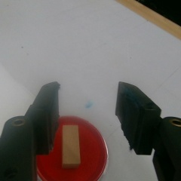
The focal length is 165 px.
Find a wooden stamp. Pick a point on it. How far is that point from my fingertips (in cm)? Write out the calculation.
Where the fingertips would meet: at (88, 99), depth ≈ 11.2 cm
Wooden stamp: at (69, 147), depth ≈ 14.5 cm
Ahead = object depth − fingertip depth = 14.5 − 11.2 = 3.3 cm
Right of the fingertips ≈ -1.4 cm
Down from the fingertips ≈ 4.4 cm
Straight-line distance = √(ahead² + right² + down²) = √(3.3² + (-1.4)² + 4.4²) = 5.7 cm
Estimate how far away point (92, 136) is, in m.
0.18
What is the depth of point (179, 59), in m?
0.30
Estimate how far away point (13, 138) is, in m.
0.06
